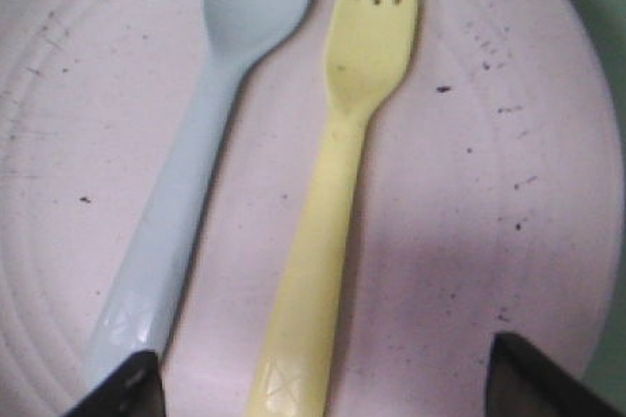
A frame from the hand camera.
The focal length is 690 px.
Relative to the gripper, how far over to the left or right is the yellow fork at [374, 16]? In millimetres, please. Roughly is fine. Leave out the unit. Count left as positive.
-12
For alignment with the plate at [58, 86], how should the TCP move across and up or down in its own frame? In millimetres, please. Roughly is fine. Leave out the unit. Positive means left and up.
[86, 29]
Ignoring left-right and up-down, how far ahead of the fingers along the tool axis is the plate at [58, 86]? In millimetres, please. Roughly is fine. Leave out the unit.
120
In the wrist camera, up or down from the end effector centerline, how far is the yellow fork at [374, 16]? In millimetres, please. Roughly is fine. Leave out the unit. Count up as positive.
51
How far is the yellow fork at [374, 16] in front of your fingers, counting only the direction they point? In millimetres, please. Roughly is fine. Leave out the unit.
110
